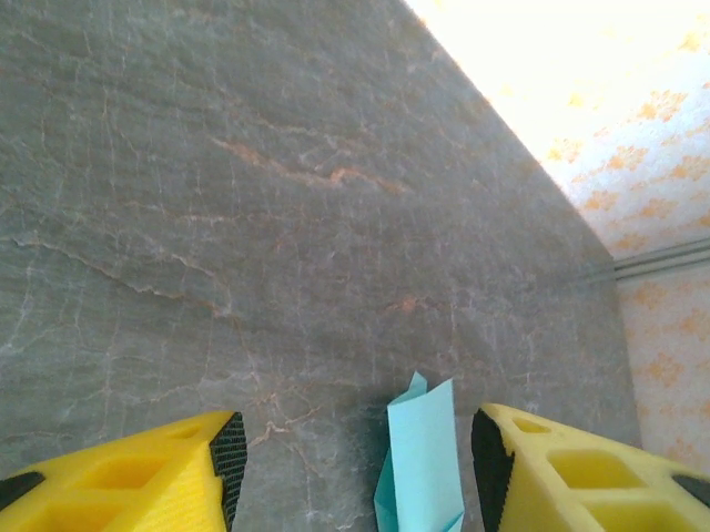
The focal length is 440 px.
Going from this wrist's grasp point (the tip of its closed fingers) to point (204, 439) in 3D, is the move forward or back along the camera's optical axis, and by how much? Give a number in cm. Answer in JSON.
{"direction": "back", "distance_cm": 1.7}

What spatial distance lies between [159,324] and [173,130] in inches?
4.27

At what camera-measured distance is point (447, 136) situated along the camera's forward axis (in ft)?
1.536

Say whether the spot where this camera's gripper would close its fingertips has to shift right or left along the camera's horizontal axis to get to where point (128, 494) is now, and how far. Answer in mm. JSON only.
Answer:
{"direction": "left", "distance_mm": 33}

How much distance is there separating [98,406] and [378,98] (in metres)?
0.327

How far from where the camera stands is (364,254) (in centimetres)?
32.4

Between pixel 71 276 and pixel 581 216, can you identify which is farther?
pixel 581 216

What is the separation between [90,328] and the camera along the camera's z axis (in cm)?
18.7

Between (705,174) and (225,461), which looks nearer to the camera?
(225,461)

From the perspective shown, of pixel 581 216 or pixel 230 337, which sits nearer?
pixel 230 337

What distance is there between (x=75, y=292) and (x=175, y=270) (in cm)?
4.6

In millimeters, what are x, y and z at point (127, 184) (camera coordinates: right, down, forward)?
(-110, -41, 214)

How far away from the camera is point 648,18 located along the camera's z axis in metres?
0.466

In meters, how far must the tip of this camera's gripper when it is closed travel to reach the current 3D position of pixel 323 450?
0.176

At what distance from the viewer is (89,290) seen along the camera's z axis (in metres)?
0.190

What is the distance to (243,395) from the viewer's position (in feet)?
0.750

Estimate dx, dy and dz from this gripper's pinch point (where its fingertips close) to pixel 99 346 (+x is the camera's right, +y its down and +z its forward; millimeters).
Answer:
(-110, 0, 94)

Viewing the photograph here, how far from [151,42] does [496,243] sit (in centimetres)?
37.8

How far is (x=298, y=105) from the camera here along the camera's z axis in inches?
12.46

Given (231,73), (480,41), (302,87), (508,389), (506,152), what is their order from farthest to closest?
(506,152)
(480,41)
(508,389)
(302,87)
(231,73)

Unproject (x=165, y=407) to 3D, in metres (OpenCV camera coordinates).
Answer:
(-0.085, 0.065, 0.200)

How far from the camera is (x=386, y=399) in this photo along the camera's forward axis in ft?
0.986

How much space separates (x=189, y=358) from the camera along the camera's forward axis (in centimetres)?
21.3

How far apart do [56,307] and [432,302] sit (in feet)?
0.883

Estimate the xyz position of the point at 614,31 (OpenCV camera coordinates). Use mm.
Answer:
(295, -263, 483)

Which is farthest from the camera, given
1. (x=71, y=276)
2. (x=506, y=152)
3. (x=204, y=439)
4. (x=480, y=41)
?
(x=506, y=152)

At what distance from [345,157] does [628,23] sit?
383 mm
